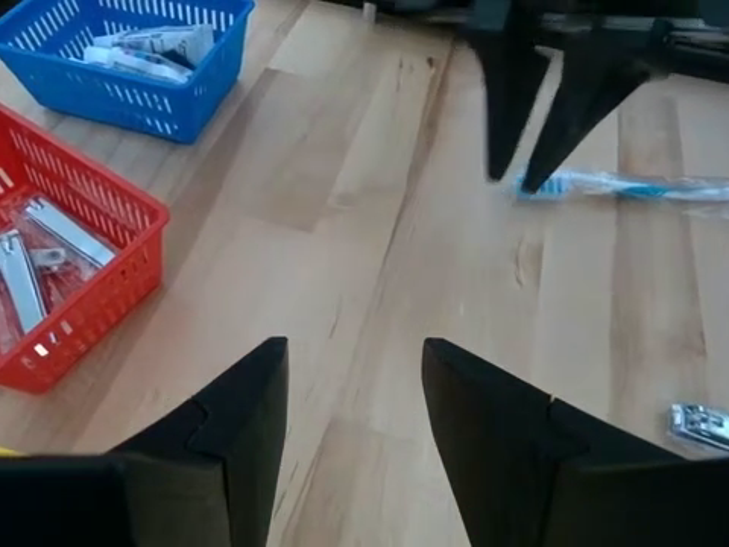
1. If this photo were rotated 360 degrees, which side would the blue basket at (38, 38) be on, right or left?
left
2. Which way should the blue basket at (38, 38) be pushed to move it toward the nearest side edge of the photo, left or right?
left
